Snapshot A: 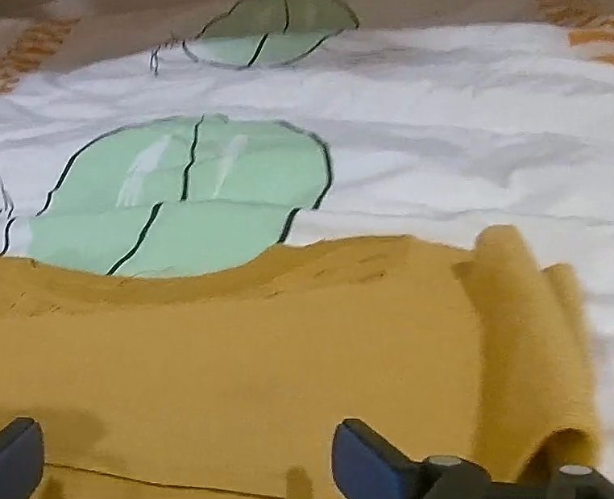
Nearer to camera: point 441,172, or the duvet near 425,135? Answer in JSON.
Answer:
{"value": "point 441,172"}
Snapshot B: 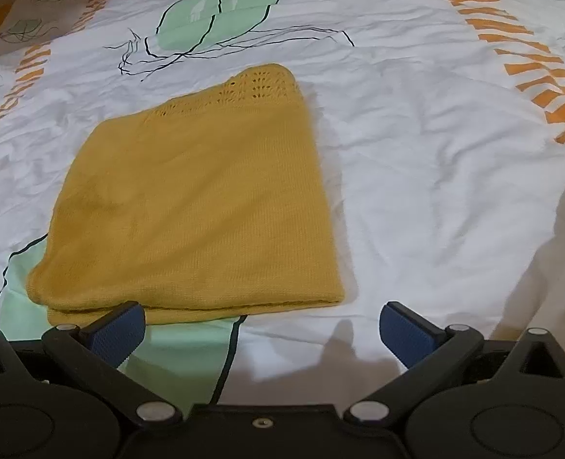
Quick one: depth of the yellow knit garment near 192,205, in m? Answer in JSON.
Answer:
{"value_m": 0.219}
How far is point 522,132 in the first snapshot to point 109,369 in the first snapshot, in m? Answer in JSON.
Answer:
{"value_m": 0.316}
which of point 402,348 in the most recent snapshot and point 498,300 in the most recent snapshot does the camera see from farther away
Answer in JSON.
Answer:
{"value": "point 498,300 in the most recent snapshot"}
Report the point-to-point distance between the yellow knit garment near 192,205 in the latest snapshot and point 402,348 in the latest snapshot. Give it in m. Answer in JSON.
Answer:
{"value_m": 0.154}
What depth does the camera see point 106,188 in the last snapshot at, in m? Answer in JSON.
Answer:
{"value_m": 0.249}
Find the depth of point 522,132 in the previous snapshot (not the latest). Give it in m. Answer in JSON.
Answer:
{"value_m": 0.402}
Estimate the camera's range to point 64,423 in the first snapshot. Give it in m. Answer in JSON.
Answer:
{"value_m": 0.217}
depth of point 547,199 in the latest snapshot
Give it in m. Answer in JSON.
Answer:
{"value_m": 0.196}
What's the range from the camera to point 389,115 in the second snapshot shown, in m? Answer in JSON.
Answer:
{"value_m": 0.279}
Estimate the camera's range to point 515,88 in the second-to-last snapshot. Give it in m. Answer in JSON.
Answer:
{"value_m": 0.456}
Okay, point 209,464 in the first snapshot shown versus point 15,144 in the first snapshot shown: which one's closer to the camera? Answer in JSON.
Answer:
{"value": "point 209,464 in the first snapshot shown"}
